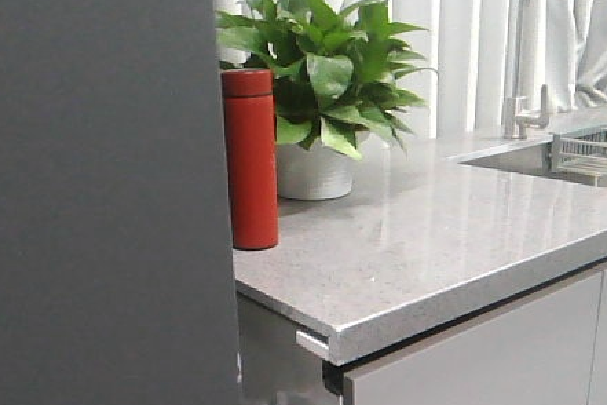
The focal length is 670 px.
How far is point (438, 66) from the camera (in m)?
1.607
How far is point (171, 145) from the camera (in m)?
0.419
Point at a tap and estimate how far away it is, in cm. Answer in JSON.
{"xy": [511, 113], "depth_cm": 159.9}
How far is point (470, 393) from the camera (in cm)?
84.0
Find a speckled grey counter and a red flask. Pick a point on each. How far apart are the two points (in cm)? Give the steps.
Speckled grey counter: at (449, 243), depth ≈ 91.6 cm
Red flask: at (249, 159), depth ≈ 88.2 cm
Gap across the image ≈ 29.1 cm
Depth gap = 91.6 - 88.2 = 3.4 cm
Straight-line distance = √(gap across the image² + depth gap²) = √(29.1² + 3.4²) = 29.3 cm
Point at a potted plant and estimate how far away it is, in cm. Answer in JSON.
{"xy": [318, 65], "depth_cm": 99.5}
